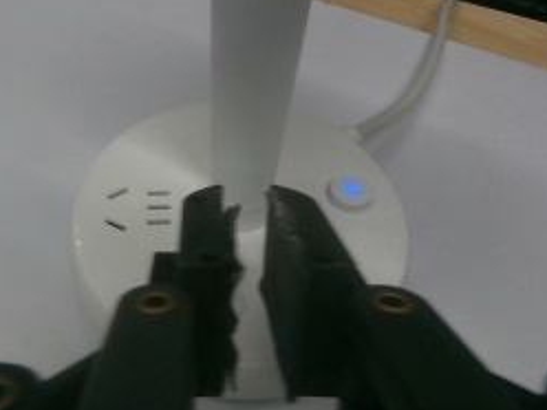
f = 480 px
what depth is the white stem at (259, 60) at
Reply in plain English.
About 0.112 m.
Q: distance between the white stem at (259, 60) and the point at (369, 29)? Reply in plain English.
I get 0.217 m.
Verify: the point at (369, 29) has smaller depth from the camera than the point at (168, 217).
no
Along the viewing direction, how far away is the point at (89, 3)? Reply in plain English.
Close to 0.294 m.
